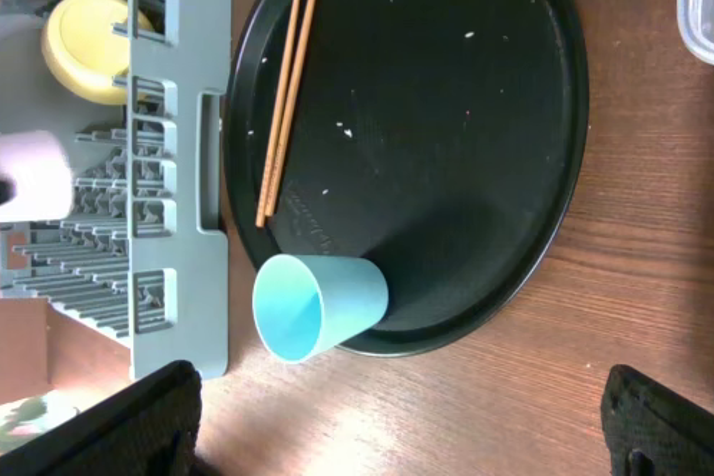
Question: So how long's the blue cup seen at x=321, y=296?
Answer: About 3.9 inches.

